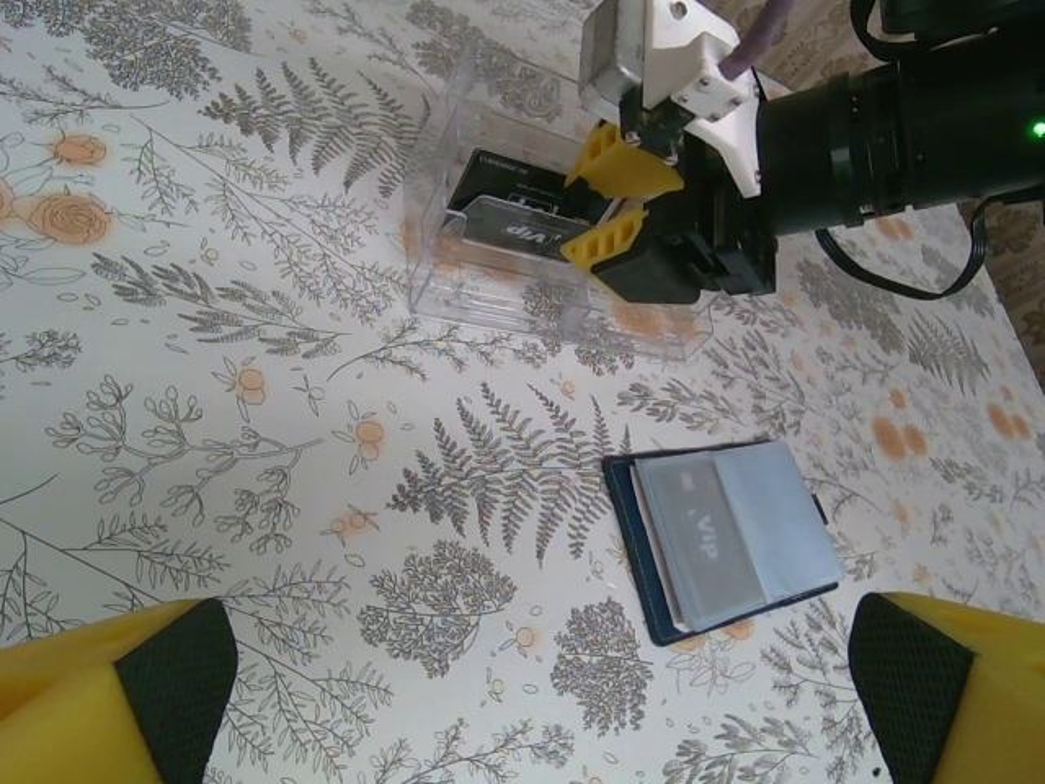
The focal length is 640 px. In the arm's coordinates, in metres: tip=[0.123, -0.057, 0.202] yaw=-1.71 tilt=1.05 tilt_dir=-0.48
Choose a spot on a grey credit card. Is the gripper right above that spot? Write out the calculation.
Grey credit card: pixel (715, 583)
Going straight down, the gripper lands at: (284, 696)
Gap right in the image ≈ 0.220 m
Gap up in the image ≈ 0.061 m
Image right, in the arm's axes = (cos(yaw), sin(yaw)) = (cos(-1.71), sin(-1.71)) = (-0.139, -0.990)
Image up, in the arm's axes = (-sin(yaw), cos(yaw)) = (0.990, -0.139)
Move = gap right * image right + gap up * image up = 0.220 * (-0.139, -0.990) + 0.061 * (0.990, -0.139) = (0.030, -0.226) m
New position = tip + move = (0.123, -0.057) + (0.030, -0.226) = (0.153, -0.283) m
Distance to move = sqrt(0.030^2 + (-0.226)^2) = 0.228 m
Lined up (within 0.02 m)? 0.228 >= 0.02, so no
